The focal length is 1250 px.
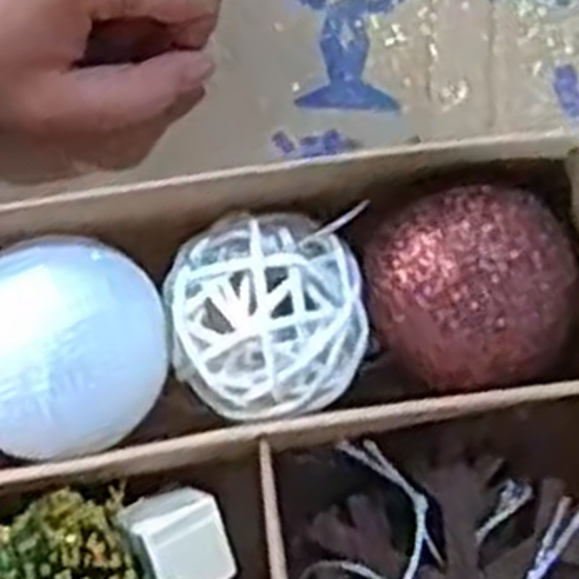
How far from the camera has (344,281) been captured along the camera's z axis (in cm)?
22.1

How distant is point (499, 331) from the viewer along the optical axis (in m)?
0.213

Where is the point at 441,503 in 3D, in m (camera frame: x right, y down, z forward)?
(0.027, 0.037, 0.227)

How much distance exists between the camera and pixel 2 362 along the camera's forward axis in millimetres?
206

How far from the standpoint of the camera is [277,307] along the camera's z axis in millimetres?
213

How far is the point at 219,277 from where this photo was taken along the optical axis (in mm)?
214

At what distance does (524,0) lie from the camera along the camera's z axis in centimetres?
46.2

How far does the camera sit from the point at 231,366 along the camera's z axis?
0.708ft

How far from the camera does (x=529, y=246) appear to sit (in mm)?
212

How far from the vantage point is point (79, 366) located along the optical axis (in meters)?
0.208
